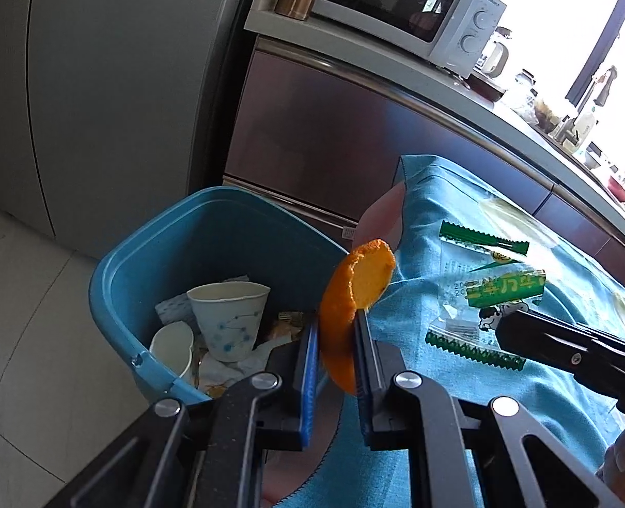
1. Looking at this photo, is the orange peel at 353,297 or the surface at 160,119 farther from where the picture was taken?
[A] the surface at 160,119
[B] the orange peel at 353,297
A
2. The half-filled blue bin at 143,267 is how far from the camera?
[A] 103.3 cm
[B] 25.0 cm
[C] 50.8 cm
B
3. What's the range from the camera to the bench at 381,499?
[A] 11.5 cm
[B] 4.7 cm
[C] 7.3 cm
A
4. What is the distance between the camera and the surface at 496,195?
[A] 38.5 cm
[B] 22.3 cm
A
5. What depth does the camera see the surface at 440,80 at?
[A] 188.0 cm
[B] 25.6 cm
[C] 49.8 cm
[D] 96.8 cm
C
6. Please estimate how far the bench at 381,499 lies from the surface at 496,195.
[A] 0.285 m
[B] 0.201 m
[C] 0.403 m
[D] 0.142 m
C
